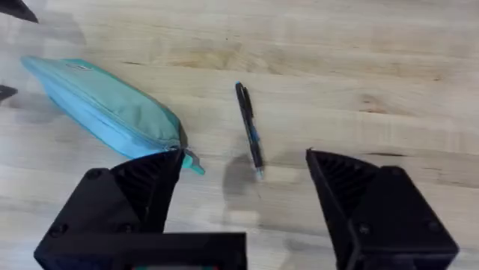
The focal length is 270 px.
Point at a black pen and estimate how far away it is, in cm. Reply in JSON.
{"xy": [242, 91], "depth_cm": 40.8}
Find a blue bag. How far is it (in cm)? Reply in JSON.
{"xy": [123, 116], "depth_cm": 33.4}
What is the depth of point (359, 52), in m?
0.410
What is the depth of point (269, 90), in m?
0.413
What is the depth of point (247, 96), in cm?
40.8
